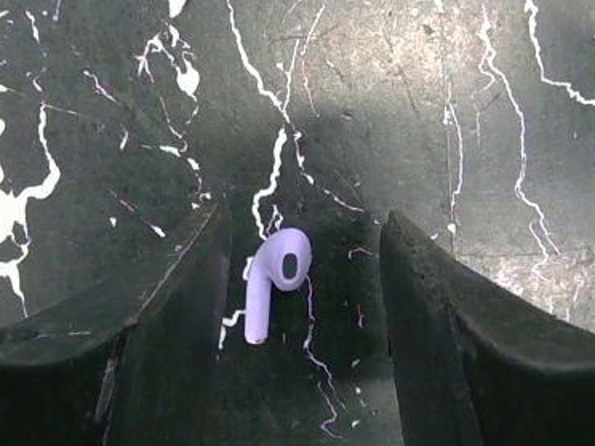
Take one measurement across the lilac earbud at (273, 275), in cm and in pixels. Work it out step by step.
Real span ≈ 2.8 cm
Endpoints: (245, 319), (302, 232)
Apparent span = √((302 − 245)² + (319 − 232)²) = 104 px
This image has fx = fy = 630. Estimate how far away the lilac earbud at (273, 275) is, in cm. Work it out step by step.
Depth = focal length × real span / apparent span = 630 × 2.8 / 104 = 17.0 cm
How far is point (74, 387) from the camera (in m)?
0.060
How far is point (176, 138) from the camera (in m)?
0.167
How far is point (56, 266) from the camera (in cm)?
16.9
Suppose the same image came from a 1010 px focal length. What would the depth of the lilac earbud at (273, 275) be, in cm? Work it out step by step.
Depth = focal length × real span / apparent span = 1010 × 2.8 / 104 = 27.2 cm
